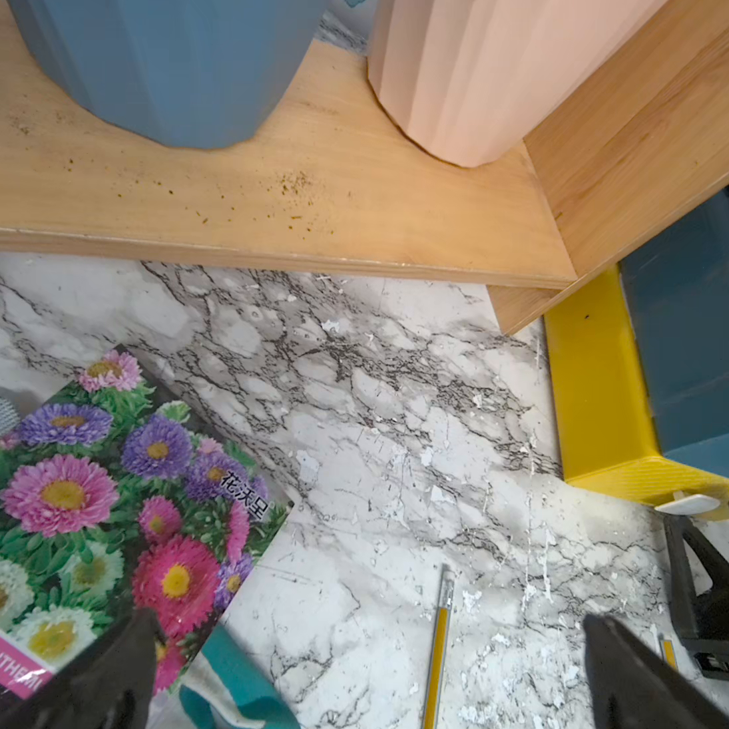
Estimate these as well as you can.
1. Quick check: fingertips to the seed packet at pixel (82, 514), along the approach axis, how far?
Roughly 7.5 cm
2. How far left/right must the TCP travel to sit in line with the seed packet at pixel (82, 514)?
11.3 cm left
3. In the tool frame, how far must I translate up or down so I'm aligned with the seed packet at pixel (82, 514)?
3.6 cm down
